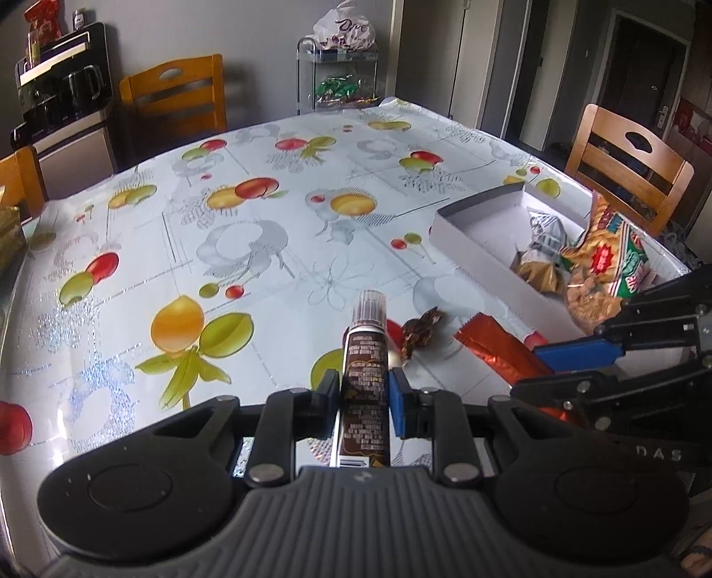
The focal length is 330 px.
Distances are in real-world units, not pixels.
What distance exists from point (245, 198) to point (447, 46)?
2.427 metres

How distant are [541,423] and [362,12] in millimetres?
1808

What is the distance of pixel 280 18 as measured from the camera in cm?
102.6

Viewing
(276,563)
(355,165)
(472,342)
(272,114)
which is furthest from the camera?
(272,114)

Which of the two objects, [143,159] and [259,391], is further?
[143,159]

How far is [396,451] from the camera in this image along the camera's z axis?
0.658ft

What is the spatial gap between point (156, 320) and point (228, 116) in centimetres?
135.8

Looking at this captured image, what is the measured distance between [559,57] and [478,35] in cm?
122.0

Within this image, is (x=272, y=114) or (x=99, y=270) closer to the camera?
(x=99, y=270)

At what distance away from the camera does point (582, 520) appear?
0.126ft

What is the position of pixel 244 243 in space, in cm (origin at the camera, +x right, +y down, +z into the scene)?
(-12.6, -5.8, 33.6)

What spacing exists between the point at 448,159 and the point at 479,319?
412 mm

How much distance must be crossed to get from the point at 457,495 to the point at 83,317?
1.188 ft

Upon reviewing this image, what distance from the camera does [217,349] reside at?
24.5cm

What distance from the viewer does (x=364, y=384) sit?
144mm

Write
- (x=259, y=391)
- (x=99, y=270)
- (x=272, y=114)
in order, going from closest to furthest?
(x=259, y=391) < (x=99, y=270) < (x=272, y=114)

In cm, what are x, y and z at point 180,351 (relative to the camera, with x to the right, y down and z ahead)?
(-14.9, 4.5, 24.0)

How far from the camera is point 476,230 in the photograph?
1.200 ft

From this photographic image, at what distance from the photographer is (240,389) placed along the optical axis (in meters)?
0.224

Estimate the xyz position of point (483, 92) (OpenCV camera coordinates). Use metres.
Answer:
(0.894, -1.507, 1.972)

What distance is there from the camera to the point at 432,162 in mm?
503

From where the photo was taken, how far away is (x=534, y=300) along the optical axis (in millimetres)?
259

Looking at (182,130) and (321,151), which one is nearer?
(321,151)
